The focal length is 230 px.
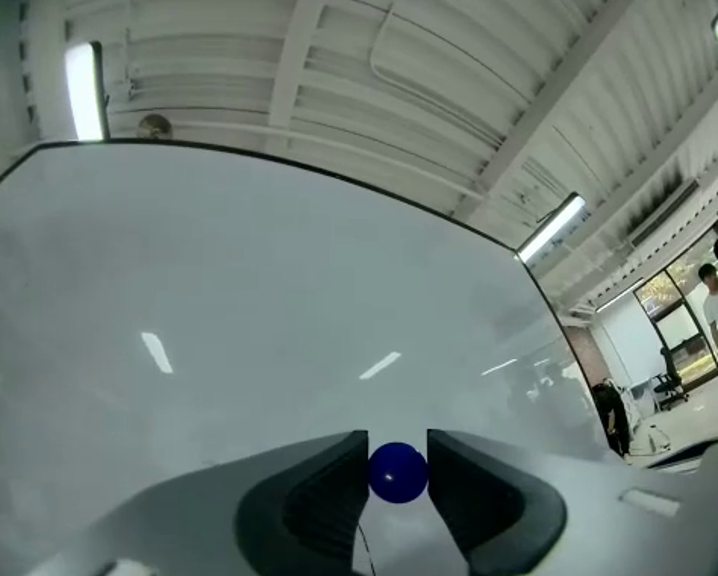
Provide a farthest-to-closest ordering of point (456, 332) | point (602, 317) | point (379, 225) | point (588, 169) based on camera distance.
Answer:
1. point (602, 317)
2. point (588, 169)
3. point (379, 225)
4. point (456, 332)

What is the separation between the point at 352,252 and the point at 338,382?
0.511 feet

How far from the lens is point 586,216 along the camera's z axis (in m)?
1.82

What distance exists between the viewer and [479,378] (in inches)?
8.62

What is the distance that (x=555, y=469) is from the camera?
166 mm

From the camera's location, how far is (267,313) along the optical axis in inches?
7.15

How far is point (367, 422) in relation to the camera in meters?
0.15

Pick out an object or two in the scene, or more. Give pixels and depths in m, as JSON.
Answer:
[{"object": "small blue magnet", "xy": [399, 473], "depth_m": 0.075}]

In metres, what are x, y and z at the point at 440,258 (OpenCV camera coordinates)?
(0.127, -0.049, 0.348)

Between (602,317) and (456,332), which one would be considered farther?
(602,317)

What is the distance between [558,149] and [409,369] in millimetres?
2268

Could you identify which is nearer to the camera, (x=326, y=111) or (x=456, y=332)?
(x=456, y=332)

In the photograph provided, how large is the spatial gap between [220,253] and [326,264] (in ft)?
0.34

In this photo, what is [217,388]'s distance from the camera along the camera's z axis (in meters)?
0.13

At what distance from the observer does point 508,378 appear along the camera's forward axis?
0.24 meters

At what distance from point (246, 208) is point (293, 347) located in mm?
178

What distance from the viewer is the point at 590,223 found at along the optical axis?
179.9cm

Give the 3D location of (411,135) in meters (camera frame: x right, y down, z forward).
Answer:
(0.310, -1.012, 1.363)
